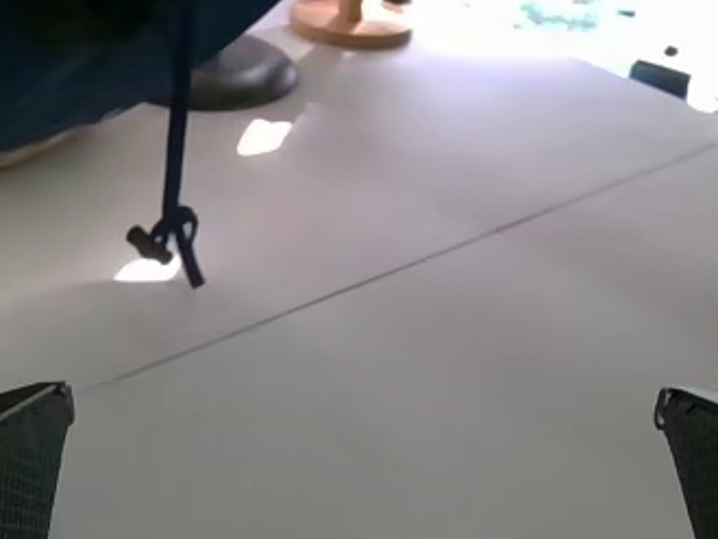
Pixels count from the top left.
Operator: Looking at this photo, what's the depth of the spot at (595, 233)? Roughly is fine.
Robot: About 59 cm
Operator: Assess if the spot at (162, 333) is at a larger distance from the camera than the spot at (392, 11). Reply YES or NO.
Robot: NO
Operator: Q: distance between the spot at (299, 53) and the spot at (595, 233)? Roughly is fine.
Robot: About 36 cm
